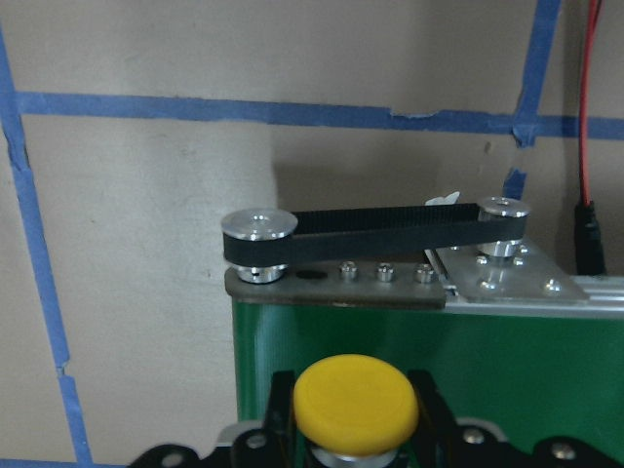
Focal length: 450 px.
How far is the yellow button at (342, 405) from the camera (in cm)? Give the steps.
True span ≈ 3.7 cm
Edge pixels: (293, 405), (416, 405)
Apparent span = 416 − 293 = 123 px
Depth = focal length × true span ÷ apparent span = 450 × 3.7 ÷ 123 = 13.5 cm
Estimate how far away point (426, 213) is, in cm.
18.7
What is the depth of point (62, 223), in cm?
23.1
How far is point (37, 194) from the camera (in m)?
0.225
